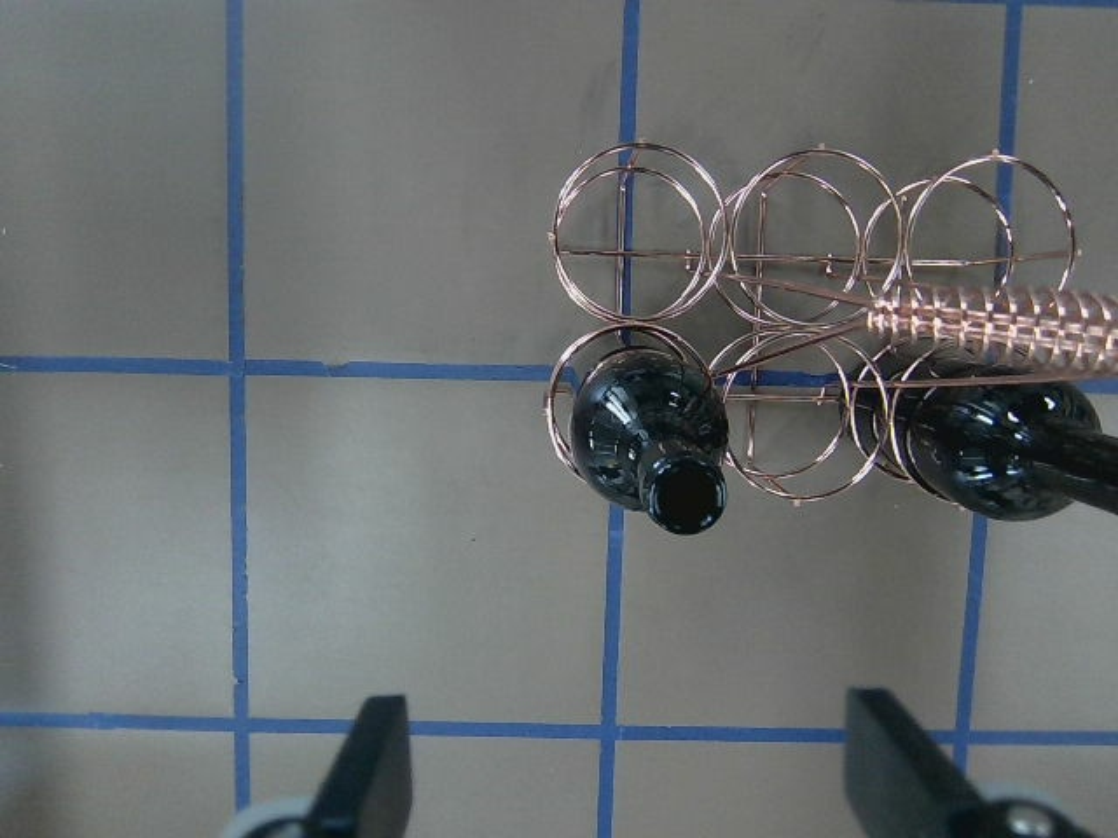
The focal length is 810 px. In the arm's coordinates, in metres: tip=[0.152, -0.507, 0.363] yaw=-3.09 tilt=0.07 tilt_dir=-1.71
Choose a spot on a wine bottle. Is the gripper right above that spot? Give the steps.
Wine bottle: at (650, 423)
Spot straight below the gripper: (576, 484)
Offset right in the picture ≈ 0.026 m
Offset up in the picture ≈ 0.048 m
Picture right, in the arm's axes = (cos(yaw), sin(yaw)) = (cos(-3.09), sin(-3.09)) = (-0.999, -0.052)
Picture up, in the arm's axes = (-sin(yaw), cos(yaw)) = (0.052, -0.999)
Move = offset right * picture right + offset up * picture up = 0.026 * (-0.999, -0.052) + 0.048 * (0.052, -0.999) = (-0.023, -0.049) m
New position = tip + move = (0.152, -0.507) + (-0.023, -0.049) = (0.129, -0.556) m
Length of the move = sqrt((-0.023)^2 + (-0.049)^2) = 0.054 m
Lined up (within 0.02 m)? 0.054 >= 0.02, so no
